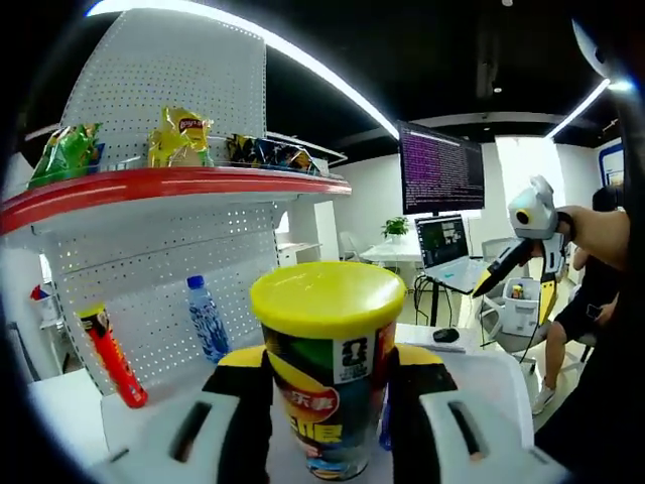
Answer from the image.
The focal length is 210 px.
Euclidean distance the point at [481, 279] to the monitor at [441, 166] (m):
0.657
z offset the monitor at [441, 166] from the tall chip can at [328, 373] (m):
0.692
the point at [481, 279] vs the point at [172, 374] closest:
point at [481, 279]
true distance the tall chip can at [328, 373] to the point at [172, 374] (m):
0.515
the point at [369, 97] camera range (m):
2.636
the point at [249, 161]–the point at [368, 230] distance (m):
4.526
